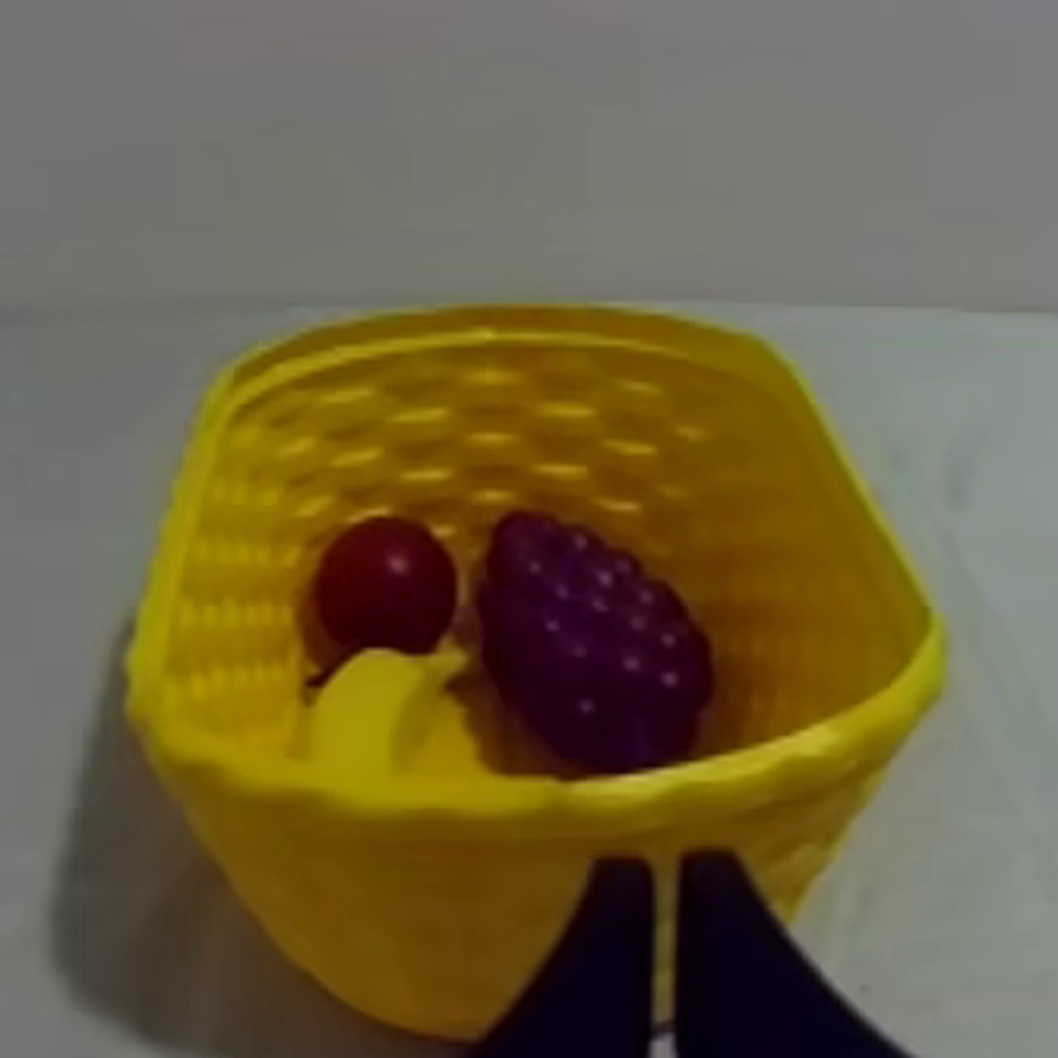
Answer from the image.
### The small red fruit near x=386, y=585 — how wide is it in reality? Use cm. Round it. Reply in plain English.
The estimated width of the small red fruit near x=386, y=585 is 5 cm.

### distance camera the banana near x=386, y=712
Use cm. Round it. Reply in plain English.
The camera depth at the banana near x=386, y=712 is 37 cm.

